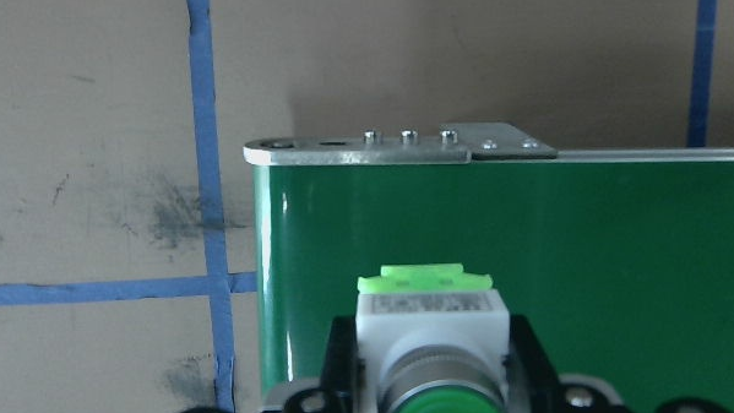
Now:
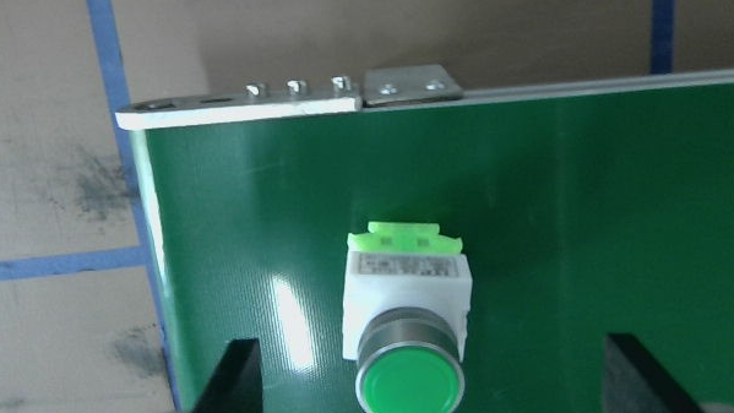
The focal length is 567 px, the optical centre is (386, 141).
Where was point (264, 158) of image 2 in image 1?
[375, 199]
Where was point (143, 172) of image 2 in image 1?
[262, 205]
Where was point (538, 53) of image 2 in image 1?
[592, 119]
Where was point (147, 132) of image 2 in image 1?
[271, 169]
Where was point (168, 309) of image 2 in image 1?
[265, 332]
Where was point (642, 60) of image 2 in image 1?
[681, 133]
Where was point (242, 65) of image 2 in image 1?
[326, 111]
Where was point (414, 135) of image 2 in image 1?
[510, 187]
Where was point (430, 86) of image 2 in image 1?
[525, 144]
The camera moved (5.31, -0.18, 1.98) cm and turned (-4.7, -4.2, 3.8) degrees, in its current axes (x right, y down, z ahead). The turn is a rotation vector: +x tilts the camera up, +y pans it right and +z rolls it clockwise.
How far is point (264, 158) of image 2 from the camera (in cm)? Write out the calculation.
In image 1: (375, 199)
Lens distortion: small
Without the rotation = (375, 199) rotated by (4.7, 4.2, -3.8) degrees = (419, 152)
Parallax in x = 419 − 264 = 155 px
Pixels from centre = 419 − 386 = 33 px
Depth = (focal length × move right − pixels from centre × move ahead) ÷ parallax = (567 × 5.31 − 33 × 1.98) ÷ 155 = (3010.77 − 65.34) ÷ 155 = 2945.43 ÷ 155 = 19.0 cm
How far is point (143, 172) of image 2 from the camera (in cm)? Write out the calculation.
In image 1: (262, 205)
Lens distortion: small
Without the rotation = (262, 205) rotated by (4.7, 4.2, -3.8) degrees = (308, 164)
Parallax in x = 308 − 143 = 165 px
Pixels from centre = 308 − 386 = -78 px
Depth = (focal length × move right − pixels from centre × move ahead) ÷ parallax = (567 × 5.31 − (-78) × 1.98) ÷ 165 = (3010.77 − (-154.44)) ÷ 165 = 3165.21 ÷ 165 = 19.2 cm
